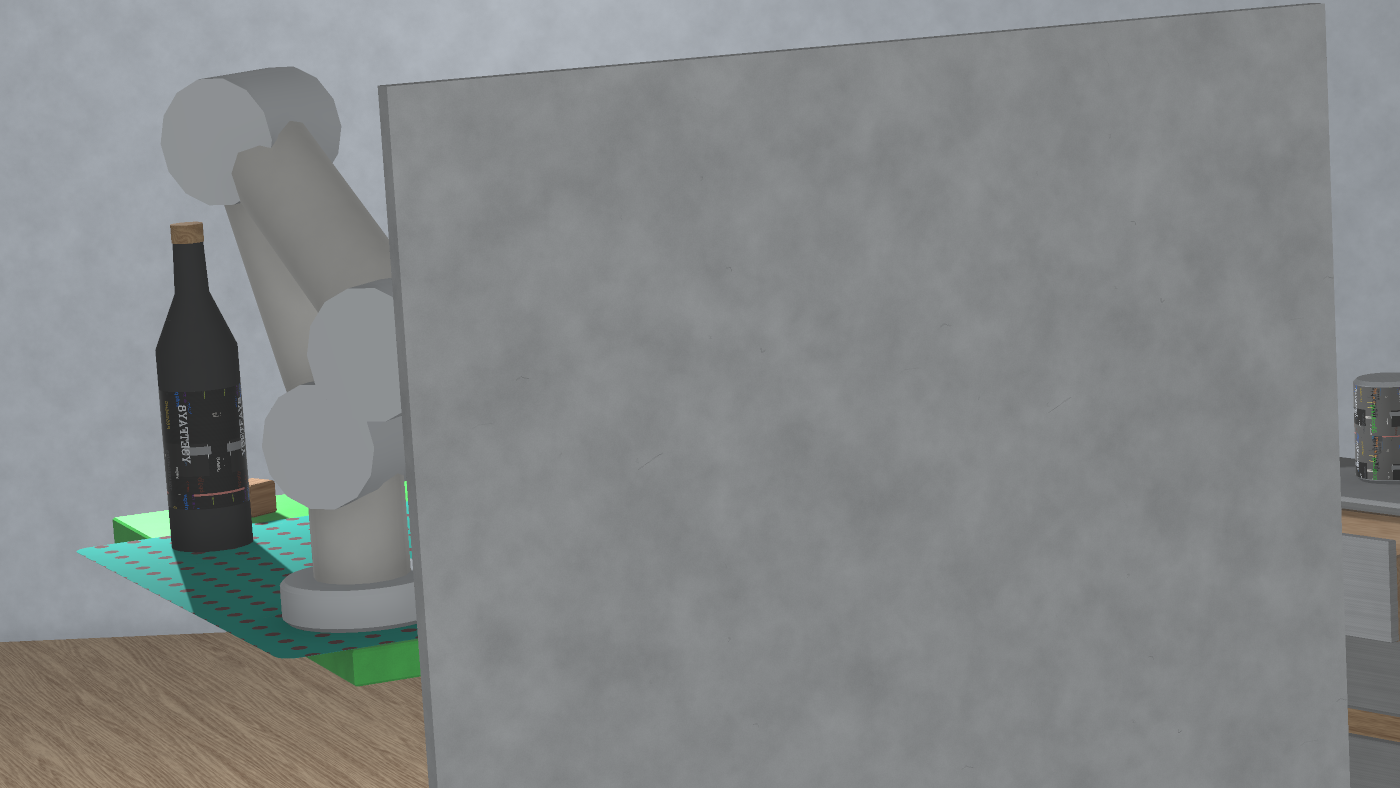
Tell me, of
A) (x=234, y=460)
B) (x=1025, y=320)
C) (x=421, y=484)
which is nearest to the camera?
(x=421, y=484)

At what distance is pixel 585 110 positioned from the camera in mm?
2688

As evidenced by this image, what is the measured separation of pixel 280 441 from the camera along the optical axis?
9.706 ft

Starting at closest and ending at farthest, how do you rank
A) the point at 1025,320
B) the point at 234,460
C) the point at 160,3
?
the point at 1025,320 < the point at 234,460 < the point at 160,3

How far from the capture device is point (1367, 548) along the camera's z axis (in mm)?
3609

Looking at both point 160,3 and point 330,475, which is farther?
point 160,3

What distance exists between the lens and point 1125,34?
2.87 meters

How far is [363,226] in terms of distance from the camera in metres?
2.85

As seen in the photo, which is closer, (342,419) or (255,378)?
(342,419)

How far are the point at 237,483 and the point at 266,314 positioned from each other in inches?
15.94

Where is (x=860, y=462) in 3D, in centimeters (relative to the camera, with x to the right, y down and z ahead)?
(12.5, 5.4, 281.9)

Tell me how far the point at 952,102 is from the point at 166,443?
35.68 inches

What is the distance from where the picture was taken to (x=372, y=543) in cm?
297.2

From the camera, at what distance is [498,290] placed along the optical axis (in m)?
2.68

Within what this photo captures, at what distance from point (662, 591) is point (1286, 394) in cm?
57.5

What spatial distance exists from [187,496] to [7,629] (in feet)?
9.54

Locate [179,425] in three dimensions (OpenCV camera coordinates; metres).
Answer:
(-0.479, 0.029, 3.319)

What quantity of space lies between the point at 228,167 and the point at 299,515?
0.63 m

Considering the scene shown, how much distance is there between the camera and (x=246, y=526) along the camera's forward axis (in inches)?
132.06

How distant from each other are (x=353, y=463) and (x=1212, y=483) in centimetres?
70.2

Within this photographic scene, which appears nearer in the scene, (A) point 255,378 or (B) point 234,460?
(B) point 234,460

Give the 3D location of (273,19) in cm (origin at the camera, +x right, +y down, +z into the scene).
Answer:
(-70.1, -61.6, 593.7)

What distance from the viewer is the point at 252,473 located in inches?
238.65
